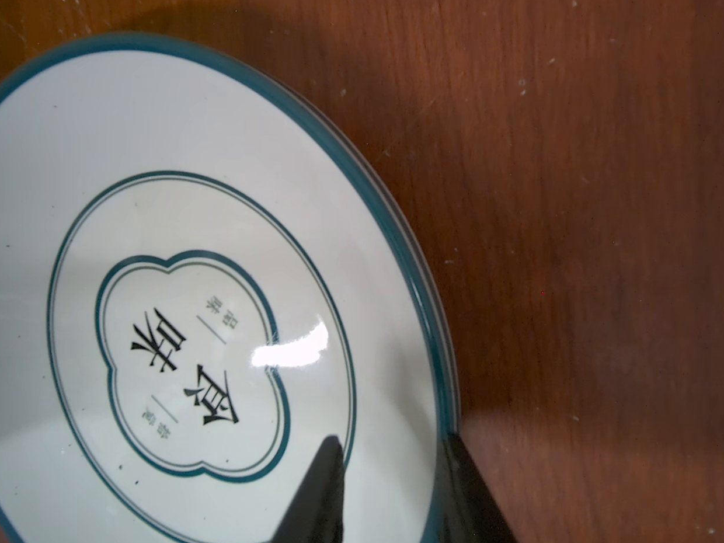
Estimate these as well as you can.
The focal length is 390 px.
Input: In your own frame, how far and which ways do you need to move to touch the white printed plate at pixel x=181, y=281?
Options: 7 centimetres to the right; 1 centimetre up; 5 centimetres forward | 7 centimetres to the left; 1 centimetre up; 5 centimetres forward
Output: 7 centimetres to the left; 1 centimetre up; 5 centimetres forward
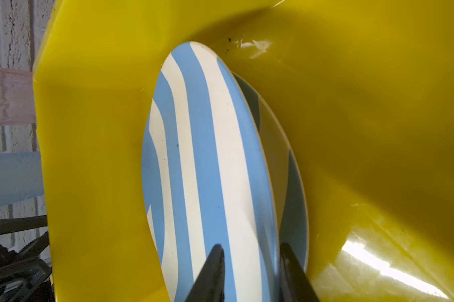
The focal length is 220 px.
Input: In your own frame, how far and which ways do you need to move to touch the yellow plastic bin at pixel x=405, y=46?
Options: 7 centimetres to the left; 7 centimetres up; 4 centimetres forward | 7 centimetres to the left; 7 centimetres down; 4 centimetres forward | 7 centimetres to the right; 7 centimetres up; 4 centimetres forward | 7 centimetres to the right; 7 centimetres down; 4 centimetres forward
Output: 7 centimetres to the right; 7 centimetres up; 4 centimetres forward
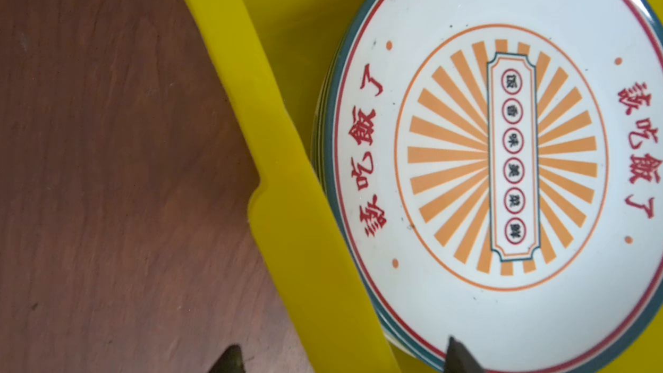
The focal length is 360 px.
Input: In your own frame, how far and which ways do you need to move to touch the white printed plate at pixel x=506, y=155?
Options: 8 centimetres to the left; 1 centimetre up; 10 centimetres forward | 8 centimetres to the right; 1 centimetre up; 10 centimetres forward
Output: 8 centimetres to the right; 1 centimetre up; 10 centimetres forward
